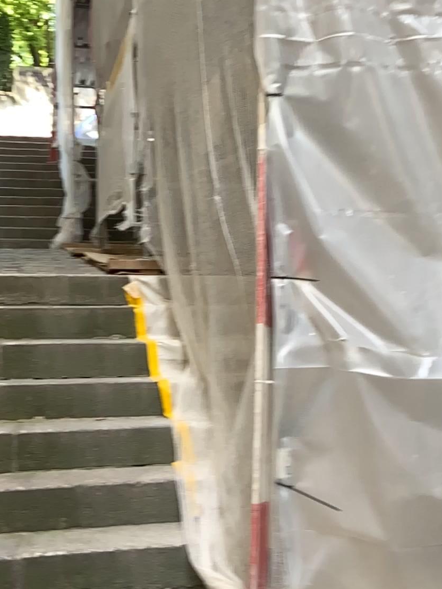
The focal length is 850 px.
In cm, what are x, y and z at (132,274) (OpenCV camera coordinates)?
(-49, -11, 478)

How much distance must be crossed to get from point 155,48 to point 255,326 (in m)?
2.31

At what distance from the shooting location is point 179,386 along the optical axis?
3.76 metres

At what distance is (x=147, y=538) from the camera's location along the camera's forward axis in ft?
9.70

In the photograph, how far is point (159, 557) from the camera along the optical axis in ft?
9.47

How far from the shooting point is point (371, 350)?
2379 millimetres

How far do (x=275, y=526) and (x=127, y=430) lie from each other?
1.26 metres

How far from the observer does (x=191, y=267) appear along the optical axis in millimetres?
3612

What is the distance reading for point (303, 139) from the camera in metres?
2.48

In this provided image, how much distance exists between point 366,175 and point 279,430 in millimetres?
781

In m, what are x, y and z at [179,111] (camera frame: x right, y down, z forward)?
(-0.18, -0.80, 3.80)

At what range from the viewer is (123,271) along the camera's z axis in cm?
484

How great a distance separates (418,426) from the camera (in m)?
2.34

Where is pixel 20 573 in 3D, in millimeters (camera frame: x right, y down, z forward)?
(-649, 905, 2779)

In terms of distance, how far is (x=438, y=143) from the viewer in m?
2.47
